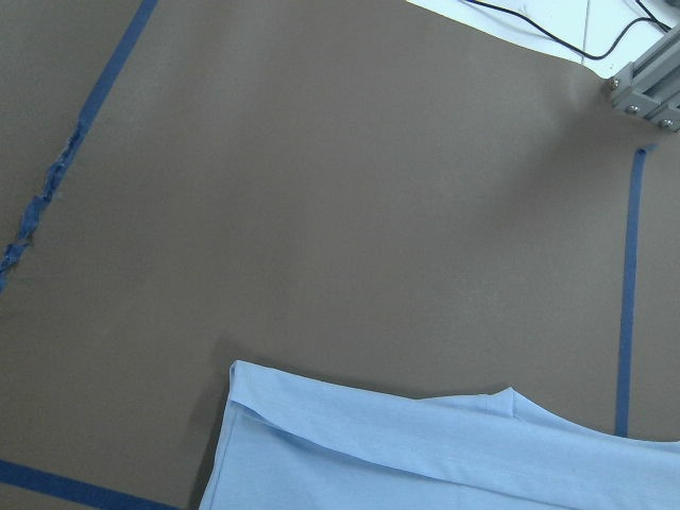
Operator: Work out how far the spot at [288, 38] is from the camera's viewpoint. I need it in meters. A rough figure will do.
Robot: 0.37 m.
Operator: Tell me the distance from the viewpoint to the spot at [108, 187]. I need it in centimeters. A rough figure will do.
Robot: 31 cm.
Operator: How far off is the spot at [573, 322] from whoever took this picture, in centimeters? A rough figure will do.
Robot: 35 cm.
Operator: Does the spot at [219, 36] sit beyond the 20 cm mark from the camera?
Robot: Yep.
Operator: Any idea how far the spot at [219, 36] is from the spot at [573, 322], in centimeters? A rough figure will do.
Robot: 33 cm.
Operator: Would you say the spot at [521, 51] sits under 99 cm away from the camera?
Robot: Yep.
